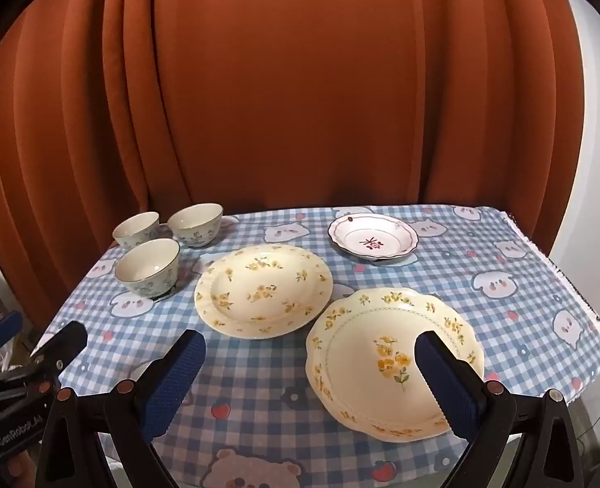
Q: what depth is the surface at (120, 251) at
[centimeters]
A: Roughly 54.6 centimeters.
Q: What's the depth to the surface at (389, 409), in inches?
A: About 8.4 inches from the camera.
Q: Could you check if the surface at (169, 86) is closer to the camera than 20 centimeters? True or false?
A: false
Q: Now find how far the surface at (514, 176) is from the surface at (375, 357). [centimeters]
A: It comes to 71.0 centimeters.
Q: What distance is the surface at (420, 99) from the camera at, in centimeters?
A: Somewhere near 46.9 centimeters.
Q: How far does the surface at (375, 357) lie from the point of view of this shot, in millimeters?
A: The depth is 274 millimeters.
